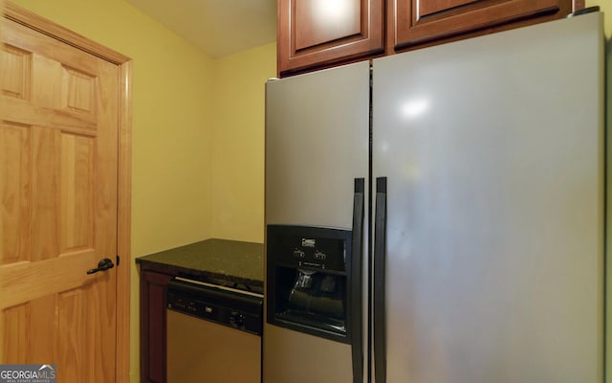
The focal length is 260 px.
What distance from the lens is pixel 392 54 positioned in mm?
977

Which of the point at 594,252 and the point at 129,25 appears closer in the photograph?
the point at 594,252

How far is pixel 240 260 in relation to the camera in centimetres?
157

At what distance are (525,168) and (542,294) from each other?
345mm

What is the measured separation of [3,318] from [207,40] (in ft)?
6.43

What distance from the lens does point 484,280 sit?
0.75 meters

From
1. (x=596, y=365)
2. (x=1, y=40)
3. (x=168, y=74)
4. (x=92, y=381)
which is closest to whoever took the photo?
(x=596, y=365)

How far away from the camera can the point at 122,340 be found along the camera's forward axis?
1.54 meters

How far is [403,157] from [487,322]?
538mm

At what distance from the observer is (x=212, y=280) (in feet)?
4.44

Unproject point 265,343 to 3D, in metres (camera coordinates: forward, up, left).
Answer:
(1.07, -0.63, 0.17)

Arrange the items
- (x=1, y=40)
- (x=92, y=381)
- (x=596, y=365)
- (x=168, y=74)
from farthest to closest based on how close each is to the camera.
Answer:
(x=168, y=74)
(x=92, y=381)
(x=1, y=40)
(x=596, y=365)

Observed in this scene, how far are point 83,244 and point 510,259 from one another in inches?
74.2

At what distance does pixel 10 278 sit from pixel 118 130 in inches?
33.6

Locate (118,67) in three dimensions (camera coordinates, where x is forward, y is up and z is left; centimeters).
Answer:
(151, 73, 111)

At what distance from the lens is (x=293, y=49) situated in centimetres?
114

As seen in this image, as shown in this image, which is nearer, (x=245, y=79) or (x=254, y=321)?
(x=254, y=321)

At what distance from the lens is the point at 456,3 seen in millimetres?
884

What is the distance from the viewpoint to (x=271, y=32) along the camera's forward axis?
183 cm

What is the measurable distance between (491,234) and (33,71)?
1.94 metres

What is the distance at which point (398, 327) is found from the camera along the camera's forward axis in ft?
2.75

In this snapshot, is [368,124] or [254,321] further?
[254,321]

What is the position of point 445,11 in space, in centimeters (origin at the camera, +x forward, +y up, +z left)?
(90, 63, -49)
